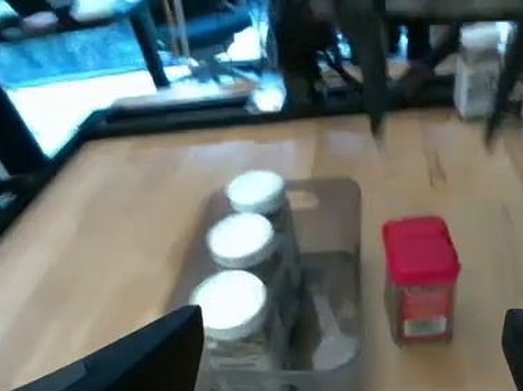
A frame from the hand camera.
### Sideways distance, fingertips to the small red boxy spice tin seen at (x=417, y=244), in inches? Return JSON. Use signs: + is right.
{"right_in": 2.8}

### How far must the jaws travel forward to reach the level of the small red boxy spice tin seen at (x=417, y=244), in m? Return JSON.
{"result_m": 0.200}

